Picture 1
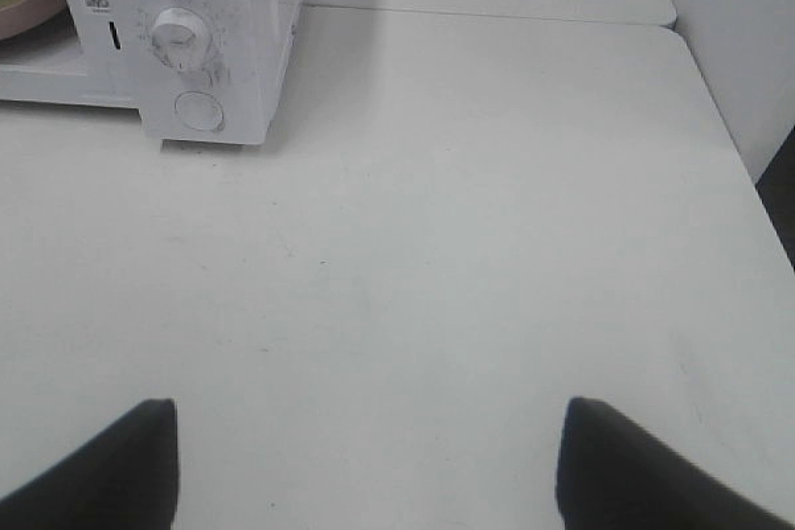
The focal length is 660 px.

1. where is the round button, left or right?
left
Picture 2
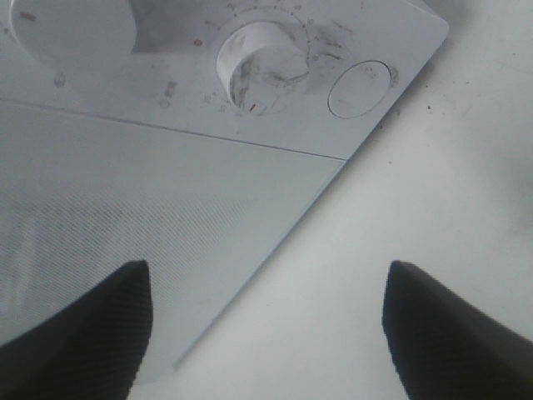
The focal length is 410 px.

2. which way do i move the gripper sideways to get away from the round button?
left
